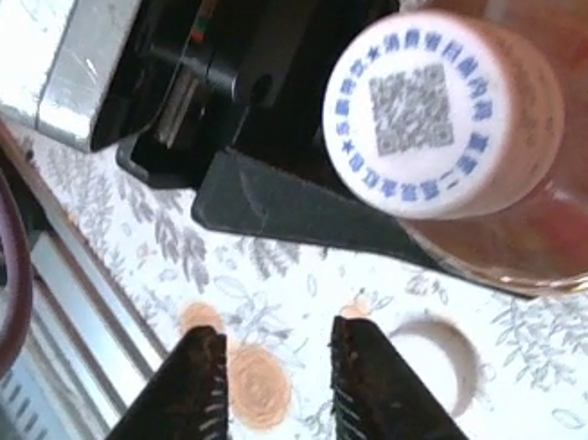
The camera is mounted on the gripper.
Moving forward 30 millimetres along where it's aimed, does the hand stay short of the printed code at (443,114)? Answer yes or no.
No
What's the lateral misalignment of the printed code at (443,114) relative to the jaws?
21 millimetres right, more or less.
